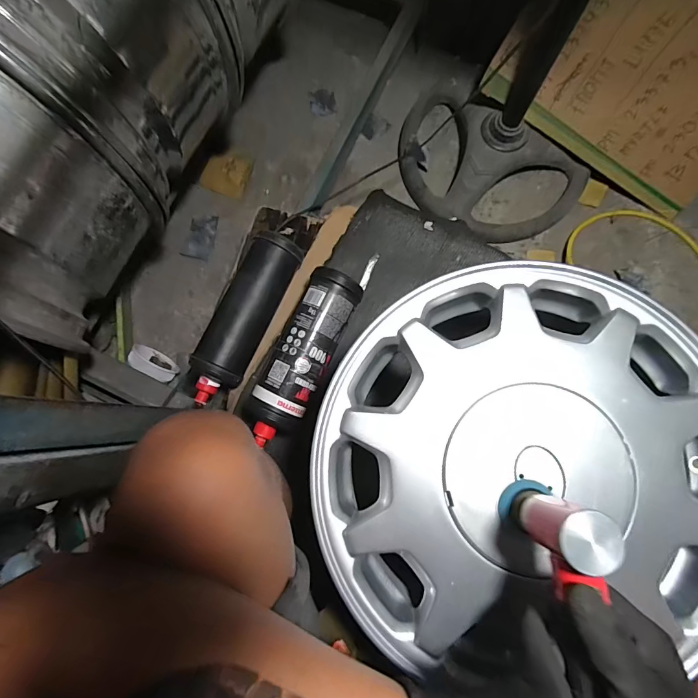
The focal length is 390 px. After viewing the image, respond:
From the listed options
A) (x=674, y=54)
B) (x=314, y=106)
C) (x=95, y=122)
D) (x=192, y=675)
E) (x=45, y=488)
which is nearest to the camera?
(x=192, y=675)

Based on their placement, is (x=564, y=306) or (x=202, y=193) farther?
(x=202, y=193)

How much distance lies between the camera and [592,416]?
1.219 ft

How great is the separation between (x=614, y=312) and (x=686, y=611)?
29.4cm

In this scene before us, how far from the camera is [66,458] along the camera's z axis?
0.35 meters

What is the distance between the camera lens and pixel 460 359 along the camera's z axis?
392 mm

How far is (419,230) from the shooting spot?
63.8 centimetres

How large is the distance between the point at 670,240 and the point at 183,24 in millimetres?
993

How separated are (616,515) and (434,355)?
0.22 m

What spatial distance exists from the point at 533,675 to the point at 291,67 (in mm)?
1136

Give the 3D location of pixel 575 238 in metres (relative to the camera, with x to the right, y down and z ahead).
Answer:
(0.488, -0.237, 0.836)

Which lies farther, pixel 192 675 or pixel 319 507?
pixel 319 507

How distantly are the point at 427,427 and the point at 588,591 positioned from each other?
17.2cm

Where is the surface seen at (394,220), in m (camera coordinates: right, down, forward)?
(0.076, -0.213, 0.644)

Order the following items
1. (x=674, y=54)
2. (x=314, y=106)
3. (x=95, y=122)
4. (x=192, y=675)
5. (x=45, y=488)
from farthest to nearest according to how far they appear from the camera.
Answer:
1. (x=314, y=106)
2. (x=674, y=54)
3. (x=95, y=122)
4. (x=45, y=488)
5. (x=192, y=675)

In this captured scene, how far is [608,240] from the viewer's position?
841 mm

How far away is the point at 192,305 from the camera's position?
2.712 ft

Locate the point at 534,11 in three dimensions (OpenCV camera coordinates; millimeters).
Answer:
(313, -570, 657)

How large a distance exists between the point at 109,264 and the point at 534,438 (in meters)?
0.58

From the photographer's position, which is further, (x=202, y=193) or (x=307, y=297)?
(x=202, y=193)

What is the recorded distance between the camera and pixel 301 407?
0.53m

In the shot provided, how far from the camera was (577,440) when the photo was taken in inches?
14.54

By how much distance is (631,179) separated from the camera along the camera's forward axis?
0.83 meters
